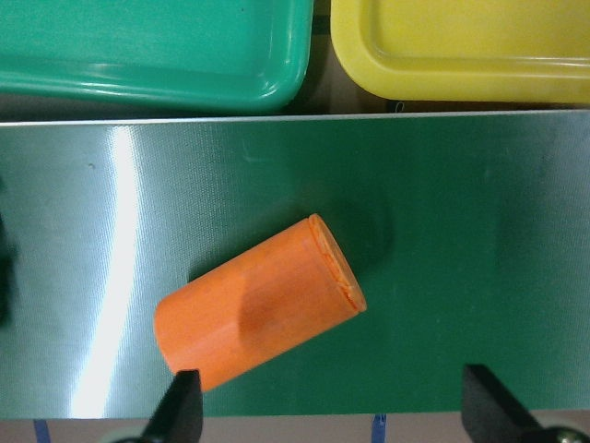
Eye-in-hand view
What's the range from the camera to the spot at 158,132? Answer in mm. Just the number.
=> 184
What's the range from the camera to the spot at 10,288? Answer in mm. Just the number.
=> 204
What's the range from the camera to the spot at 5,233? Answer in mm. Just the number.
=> 197
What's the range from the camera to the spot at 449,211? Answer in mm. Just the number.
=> 193
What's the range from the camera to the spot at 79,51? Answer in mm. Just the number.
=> 242
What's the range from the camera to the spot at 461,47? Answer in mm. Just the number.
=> 240
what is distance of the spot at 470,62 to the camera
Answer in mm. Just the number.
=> 234
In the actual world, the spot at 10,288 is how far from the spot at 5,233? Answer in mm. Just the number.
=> 28
